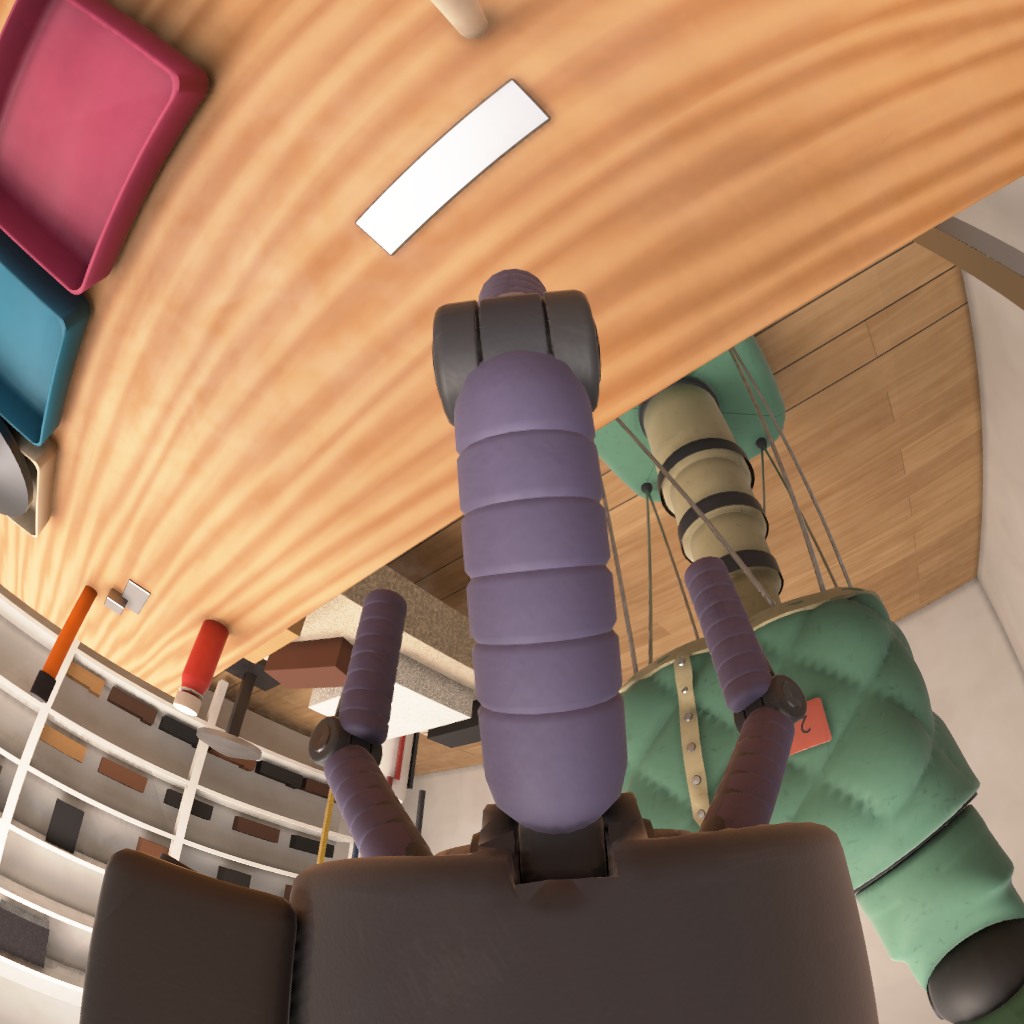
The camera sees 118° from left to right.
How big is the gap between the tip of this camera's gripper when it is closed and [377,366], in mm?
150

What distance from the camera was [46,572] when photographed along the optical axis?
1.332 feet

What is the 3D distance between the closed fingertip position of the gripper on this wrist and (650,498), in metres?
1.026

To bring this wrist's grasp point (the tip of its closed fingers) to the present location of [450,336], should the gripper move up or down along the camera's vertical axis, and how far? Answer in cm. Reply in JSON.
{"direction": "up", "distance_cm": 1.7}

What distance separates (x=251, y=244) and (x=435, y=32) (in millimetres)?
127

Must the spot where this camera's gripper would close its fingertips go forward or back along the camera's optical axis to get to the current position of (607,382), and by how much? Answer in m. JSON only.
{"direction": "forward", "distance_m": 0.109}

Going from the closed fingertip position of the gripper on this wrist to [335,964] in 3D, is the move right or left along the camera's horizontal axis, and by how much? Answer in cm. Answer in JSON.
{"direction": "left", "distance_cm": 2.4}

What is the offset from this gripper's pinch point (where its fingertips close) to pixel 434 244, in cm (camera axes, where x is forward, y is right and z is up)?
(6.2, -4.1, 11.7)

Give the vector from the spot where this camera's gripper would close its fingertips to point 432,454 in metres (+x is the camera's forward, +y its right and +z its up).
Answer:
(0.146, -0.052, 0.033)

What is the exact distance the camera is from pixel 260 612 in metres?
0.410

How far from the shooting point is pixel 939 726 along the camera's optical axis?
1.009 feet

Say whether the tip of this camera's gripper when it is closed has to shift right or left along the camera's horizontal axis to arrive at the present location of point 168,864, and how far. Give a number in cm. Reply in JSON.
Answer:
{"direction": "left", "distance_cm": 4.3}

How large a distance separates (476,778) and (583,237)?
3.703 meters

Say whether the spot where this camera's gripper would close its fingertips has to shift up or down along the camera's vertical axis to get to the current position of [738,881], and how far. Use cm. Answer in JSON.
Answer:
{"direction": "down", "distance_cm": 3.2}

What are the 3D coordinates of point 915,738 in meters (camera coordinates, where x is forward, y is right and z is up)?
(0.282, 0.328, -0.184)

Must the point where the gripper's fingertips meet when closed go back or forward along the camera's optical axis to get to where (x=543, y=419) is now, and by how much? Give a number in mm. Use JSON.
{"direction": "back", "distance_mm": 90}

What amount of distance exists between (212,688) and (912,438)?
12.634ft

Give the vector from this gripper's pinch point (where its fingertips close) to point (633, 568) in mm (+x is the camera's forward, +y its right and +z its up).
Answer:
(1540, 410, -194)

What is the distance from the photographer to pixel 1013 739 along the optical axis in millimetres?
1196

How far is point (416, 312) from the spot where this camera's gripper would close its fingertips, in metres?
0.137
